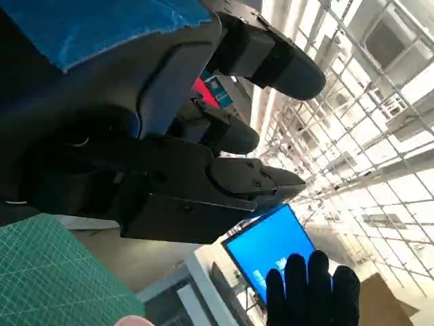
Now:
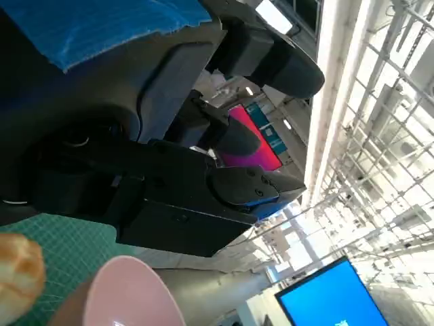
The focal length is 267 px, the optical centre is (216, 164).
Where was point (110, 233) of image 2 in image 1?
hidden
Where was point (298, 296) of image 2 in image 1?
[243, 241]
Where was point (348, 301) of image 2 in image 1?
[287, 241]
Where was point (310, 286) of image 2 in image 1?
[254, 231]
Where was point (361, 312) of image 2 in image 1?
[298, 248]
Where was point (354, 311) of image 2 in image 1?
[292, 248]
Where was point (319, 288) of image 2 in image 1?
[262, 232]
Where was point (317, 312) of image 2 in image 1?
[260, 254]
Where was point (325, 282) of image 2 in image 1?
[268, 226]
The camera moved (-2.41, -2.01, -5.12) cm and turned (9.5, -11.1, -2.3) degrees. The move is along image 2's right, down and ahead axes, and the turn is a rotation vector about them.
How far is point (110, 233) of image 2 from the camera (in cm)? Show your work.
Same point in image 1: hidden, so can't triangulate
Estimated depth ≈ 47.3 cm
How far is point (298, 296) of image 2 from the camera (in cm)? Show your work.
Same point in image 1: (243, 241)
Lens distortion: small
With the camera's turn undone = (243, 241) rotated by (-9.5, 11.1, 2.3) degrees = (296, 299)
Shift in y = 299 - 296 = 3 px, too small to triangulate
Estimated depth ≈ 103.4 cm
